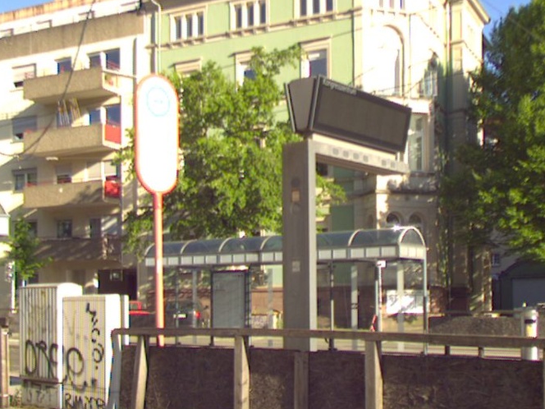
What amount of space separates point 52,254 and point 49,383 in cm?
3313

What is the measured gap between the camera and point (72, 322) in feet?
29.3

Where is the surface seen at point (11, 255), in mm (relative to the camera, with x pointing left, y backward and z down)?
(12593, -38910, 2415)

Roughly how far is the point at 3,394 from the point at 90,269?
30.9 m

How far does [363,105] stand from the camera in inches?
306

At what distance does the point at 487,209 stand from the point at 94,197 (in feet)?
63.2

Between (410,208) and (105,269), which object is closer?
(410,208)

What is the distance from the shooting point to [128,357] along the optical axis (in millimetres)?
8466

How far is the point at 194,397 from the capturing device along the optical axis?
7.71 meters

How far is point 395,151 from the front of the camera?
27.6 feet

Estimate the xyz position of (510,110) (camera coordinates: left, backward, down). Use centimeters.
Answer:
(-981, -3466, -369)

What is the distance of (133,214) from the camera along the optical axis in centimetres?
3480

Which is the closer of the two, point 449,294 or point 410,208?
point 410,208

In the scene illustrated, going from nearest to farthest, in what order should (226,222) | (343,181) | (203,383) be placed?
(203,383), (226,222), (343,181)

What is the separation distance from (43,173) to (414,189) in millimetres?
20207

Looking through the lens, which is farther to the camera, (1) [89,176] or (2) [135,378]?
(1) [89,176]

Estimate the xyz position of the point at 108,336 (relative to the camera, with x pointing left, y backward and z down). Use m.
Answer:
(1.75, -8.59, 1.36)

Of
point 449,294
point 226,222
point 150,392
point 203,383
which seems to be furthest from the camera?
point 449,294

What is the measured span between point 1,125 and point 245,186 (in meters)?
20.9

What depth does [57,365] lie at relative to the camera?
8.91 m

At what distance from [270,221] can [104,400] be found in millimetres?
22330

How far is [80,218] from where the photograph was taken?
139ft

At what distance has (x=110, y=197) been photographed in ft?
134
